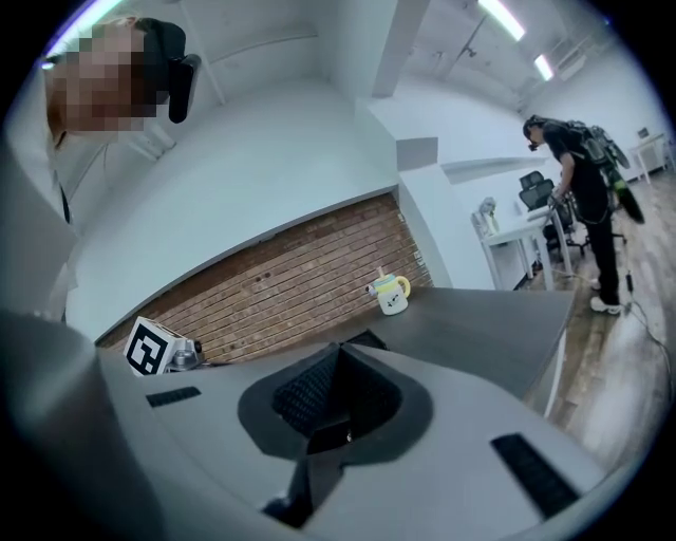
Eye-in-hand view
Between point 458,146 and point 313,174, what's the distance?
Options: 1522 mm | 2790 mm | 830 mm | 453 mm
1522 mm
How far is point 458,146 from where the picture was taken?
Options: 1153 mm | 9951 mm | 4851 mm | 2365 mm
1153 mm
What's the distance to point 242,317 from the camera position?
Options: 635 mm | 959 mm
959 mm
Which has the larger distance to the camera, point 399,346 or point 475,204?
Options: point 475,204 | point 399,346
point 475,204
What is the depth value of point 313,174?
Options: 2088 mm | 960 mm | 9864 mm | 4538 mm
960 mm
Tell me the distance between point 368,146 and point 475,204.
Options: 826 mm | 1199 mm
1199 mm
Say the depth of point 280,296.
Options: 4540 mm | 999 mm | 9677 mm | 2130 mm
999 mm
